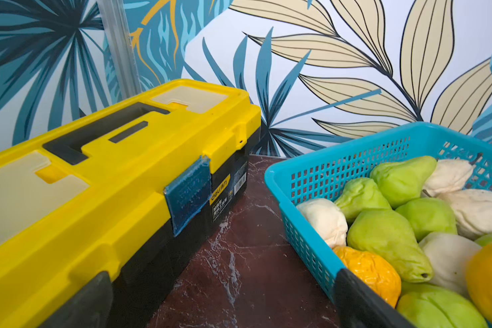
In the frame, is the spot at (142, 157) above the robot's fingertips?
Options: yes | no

yes

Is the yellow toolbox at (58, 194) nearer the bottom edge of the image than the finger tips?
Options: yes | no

no

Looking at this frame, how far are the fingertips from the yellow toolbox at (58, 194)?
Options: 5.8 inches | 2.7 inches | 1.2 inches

5.8 inches

